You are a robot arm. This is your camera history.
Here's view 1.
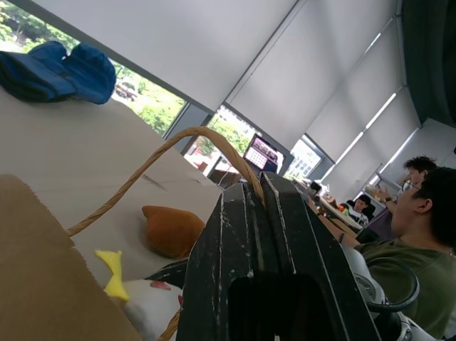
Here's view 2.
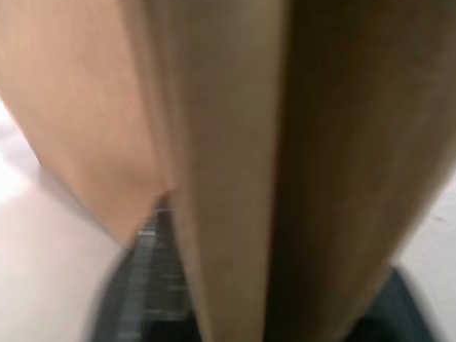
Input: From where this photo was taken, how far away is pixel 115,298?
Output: 56mm
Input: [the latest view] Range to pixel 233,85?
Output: 52mm
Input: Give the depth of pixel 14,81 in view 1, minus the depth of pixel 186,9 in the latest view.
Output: 388mm
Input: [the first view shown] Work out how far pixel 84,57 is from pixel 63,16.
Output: 332mm
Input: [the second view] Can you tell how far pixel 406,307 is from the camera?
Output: 62mm
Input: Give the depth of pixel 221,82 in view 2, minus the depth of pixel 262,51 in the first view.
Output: -1627mm
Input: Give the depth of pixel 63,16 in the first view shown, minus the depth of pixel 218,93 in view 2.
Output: 759mm
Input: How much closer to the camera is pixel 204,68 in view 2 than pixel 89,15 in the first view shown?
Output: 809mm
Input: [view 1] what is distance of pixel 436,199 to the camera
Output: 841mm
